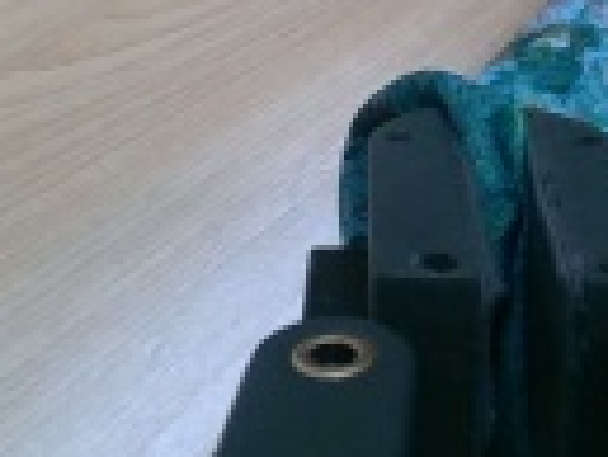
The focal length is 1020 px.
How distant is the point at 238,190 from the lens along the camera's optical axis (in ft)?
0.90

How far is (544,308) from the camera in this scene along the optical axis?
87mm

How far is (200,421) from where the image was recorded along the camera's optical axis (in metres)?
0.24

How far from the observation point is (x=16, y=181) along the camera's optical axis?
10.57 inches

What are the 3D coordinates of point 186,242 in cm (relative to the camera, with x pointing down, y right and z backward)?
(0.3, -2.9, -26.4)

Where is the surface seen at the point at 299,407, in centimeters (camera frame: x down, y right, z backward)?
(1.2, 0.0, -6.9)

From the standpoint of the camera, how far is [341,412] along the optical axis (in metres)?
0.07

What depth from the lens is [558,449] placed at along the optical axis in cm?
8.4

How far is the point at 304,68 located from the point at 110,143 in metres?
0.06

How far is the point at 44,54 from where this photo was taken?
293mm

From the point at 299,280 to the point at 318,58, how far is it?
0.251 feet

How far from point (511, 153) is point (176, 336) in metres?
0.15

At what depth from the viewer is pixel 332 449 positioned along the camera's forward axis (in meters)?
0.07

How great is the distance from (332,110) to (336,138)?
1.0 cm

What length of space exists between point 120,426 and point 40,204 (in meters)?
0.06

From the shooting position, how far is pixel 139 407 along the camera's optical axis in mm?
239

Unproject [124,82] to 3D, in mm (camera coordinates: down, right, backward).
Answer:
(-42, -50, -291)

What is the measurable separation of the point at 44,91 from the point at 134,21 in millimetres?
37
